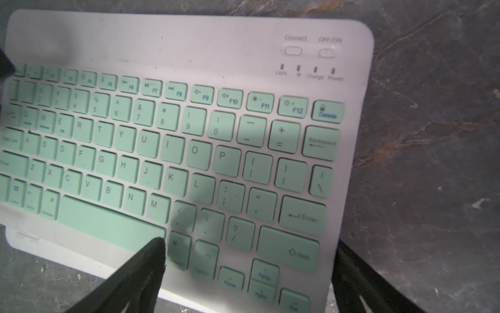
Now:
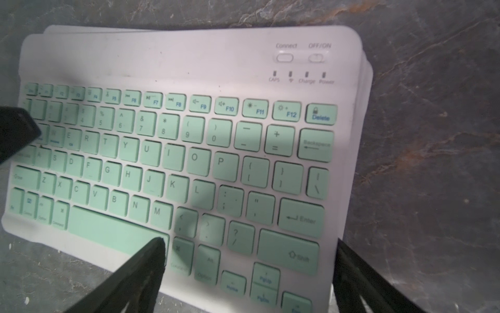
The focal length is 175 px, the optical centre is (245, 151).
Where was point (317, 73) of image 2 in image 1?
moved
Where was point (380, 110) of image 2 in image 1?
hidden
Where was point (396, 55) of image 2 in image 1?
hidden
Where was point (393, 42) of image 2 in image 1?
hidden
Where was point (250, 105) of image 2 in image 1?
moved
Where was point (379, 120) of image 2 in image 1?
hidden
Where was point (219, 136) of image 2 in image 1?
moved
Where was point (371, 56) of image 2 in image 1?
hidden
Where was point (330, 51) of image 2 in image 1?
moved
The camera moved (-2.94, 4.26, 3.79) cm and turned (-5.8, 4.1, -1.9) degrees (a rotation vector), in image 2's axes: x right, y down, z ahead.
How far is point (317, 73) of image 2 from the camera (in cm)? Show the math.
Same point in image 1: it moved, so can't triangulate
Estimated depth ≈ 9.1 cm
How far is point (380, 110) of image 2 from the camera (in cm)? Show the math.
Same point in image 1: hidden, so can't triangulate
Estimated depth ≈ 11.5 cm
